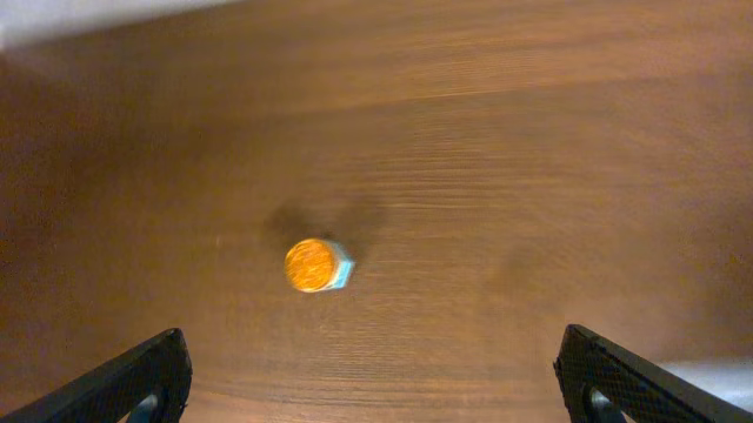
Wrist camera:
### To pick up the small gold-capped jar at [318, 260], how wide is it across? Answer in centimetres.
I'd estimate 4.0cm.

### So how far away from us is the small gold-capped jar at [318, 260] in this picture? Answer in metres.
Around 0.304m.

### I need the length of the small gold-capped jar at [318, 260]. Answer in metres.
I'd guess 0.059m.

